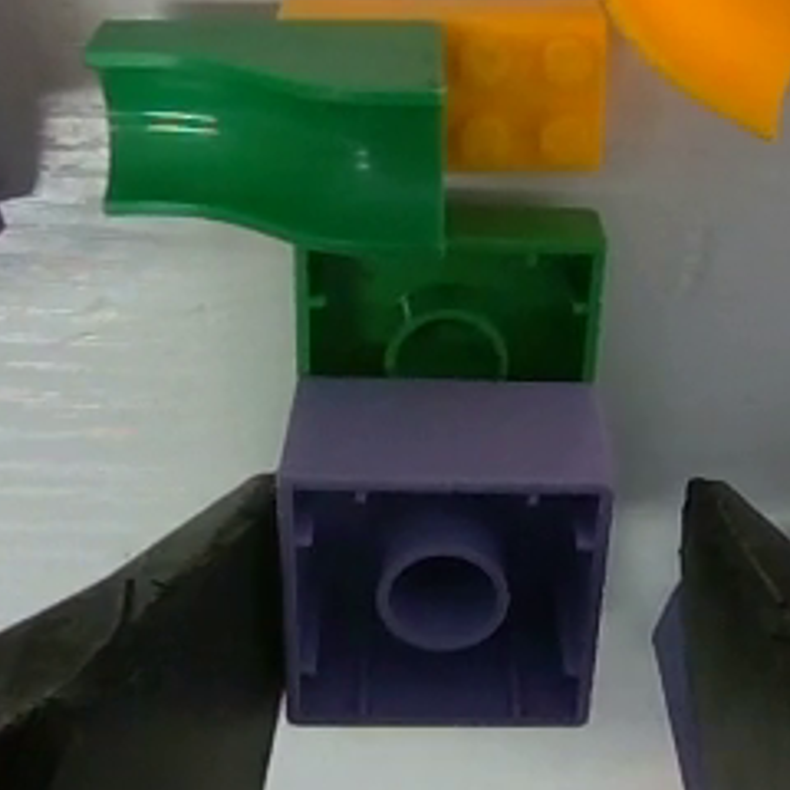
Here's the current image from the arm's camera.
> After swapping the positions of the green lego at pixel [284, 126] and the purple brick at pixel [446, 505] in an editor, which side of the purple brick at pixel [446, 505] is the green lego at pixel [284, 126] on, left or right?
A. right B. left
A. right
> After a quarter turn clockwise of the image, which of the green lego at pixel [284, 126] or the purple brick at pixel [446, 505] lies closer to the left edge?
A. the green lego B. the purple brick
B. the purple brick
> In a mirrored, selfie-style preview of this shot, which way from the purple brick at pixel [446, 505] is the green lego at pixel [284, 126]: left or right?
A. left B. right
B. right
